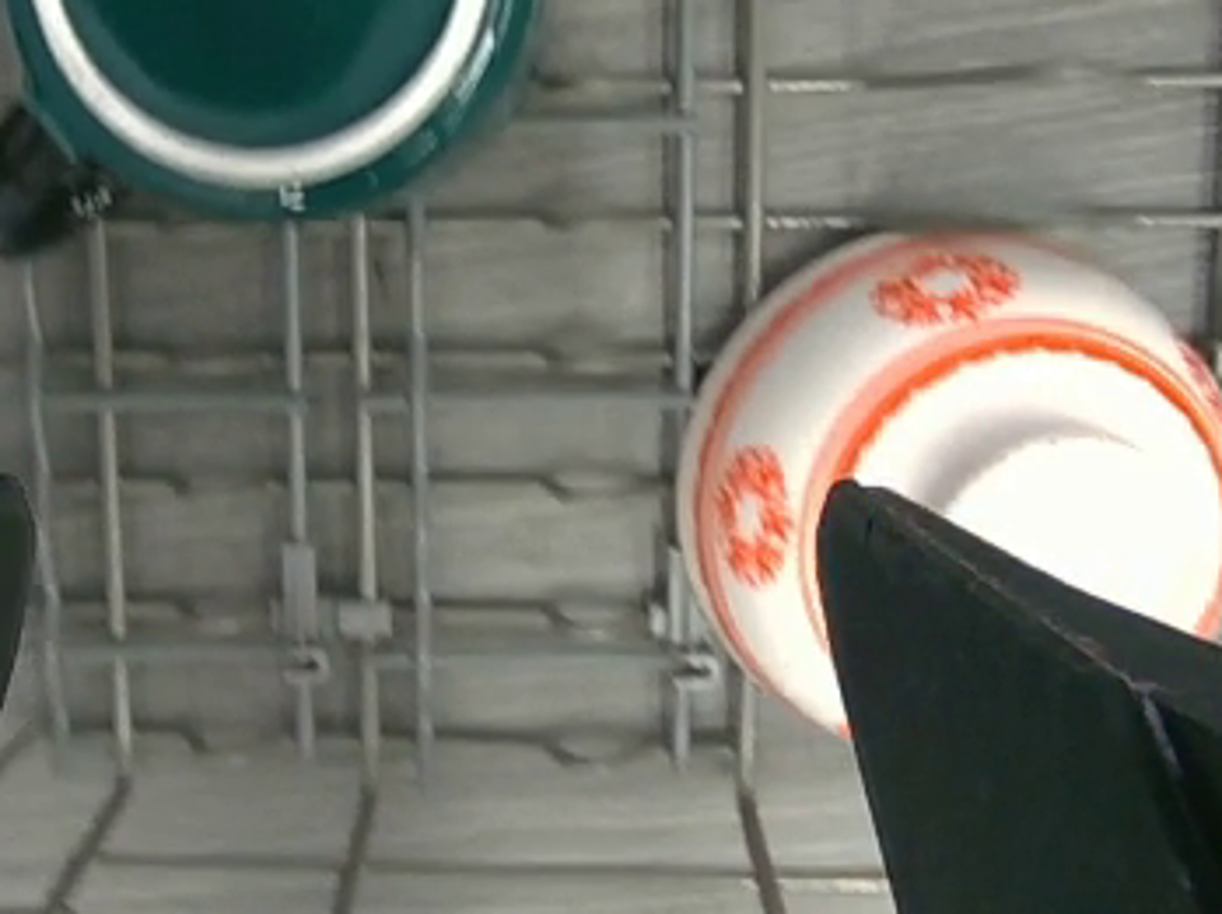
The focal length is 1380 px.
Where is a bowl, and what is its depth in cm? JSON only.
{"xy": [982, 376], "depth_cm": 24.5}
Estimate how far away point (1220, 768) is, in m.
0.075
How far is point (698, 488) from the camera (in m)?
0.282
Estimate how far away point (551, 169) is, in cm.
29.6
